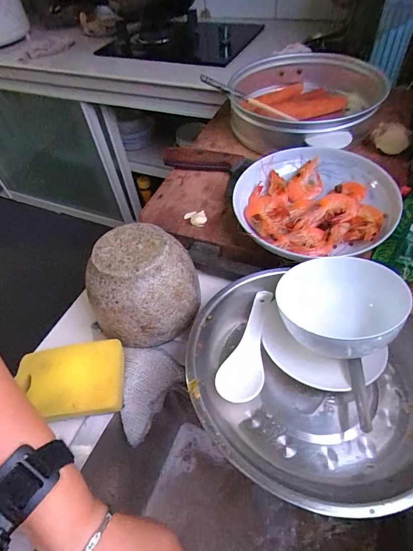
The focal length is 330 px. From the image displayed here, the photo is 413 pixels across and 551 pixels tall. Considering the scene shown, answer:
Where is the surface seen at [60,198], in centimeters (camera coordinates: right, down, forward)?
(-74.3, -39.3, 170.5)

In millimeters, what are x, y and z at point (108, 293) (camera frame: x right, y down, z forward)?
(-96, 18, 330)

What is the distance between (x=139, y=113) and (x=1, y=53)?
0.612 m

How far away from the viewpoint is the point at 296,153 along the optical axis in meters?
0.461

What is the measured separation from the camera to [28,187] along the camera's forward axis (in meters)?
1.775

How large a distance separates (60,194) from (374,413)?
173.7 cm

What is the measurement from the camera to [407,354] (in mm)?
326

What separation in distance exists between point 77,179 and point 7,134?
0.444 m

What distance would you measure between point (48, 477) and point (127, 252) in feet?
0.649

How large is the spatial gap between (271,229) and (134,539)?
1.038 feet

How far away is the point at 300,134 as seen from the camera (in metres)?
0.483

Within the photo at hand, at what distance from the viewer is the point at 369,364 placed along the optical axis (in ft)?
1.002

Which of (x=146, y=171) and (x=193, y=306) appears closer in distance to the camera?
(x=193, y=306)

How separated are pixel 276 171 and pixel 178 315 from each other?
0.251 metres

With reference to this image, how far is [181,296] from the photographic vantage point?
1.145 feet

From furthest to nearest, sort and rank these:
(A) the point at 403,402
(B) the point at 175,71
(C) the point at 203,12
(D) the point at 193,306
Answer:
(C) the point at 203,12 > (B) the point at 175,71 > (D) the point at 193,306 > (A) the point at 403,402

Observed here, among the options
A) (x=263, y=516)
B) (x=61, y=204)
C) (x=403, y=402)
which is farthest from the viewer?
(x=61, y=204)

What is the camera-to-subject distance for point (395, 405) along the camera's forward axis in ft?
1.000

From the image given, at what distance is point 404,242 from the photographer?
0.375 metres

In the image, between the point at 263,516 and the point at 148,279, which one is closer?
the point at 148,279

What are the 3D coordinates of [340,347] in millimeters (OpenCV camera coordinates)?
(113, 60, 280)

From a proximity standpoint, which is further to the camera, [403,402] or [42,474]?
[403,402]

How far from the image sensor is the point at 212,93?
0.823 m
